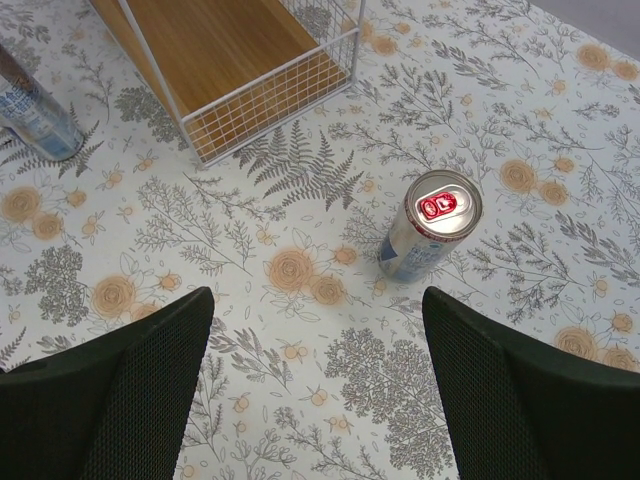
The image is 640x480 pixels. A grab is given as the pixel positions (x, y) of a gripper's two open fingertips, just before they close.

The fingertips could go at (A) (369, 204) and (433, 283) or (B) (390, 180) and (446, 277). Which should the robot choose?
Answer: B

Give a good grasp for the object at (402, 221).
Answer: [[392, 191], [473, 249]]

